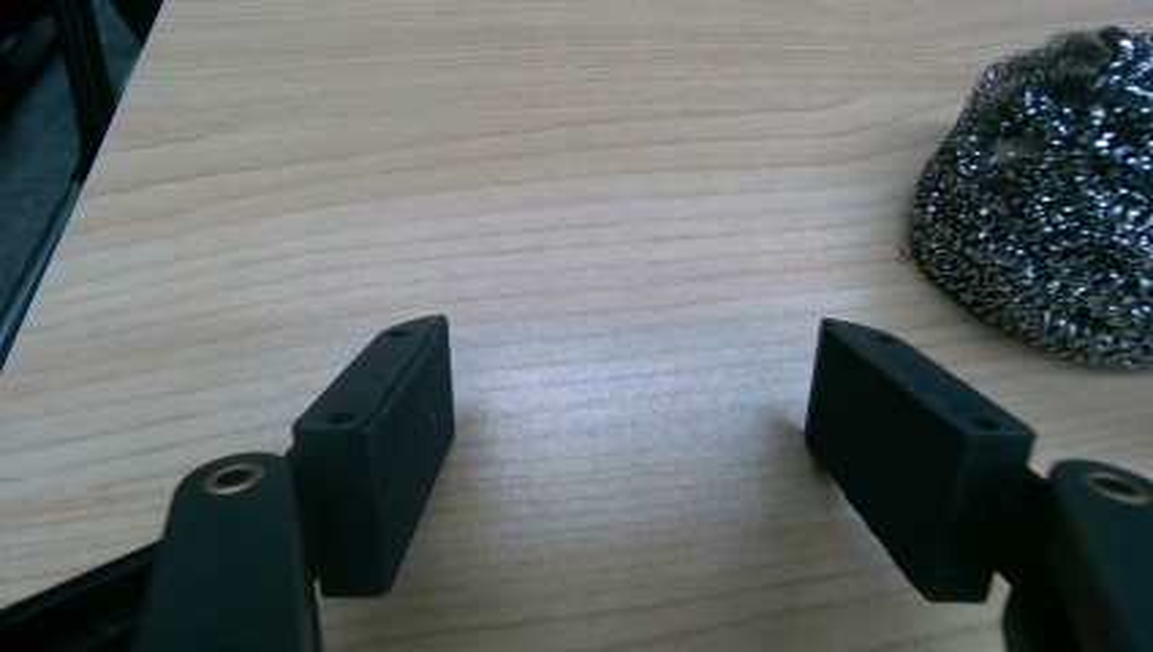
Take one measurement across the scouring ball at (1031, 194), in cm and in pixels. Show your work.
Real span: about 5.3 cm
Edges: (1031, 52), (1031, 340)
Span in pixels = 340 - 52 = 288 px
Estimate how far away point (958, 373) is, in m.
0.113
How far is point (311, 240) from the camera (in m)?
0.128
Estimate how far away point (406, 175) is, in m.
0.137
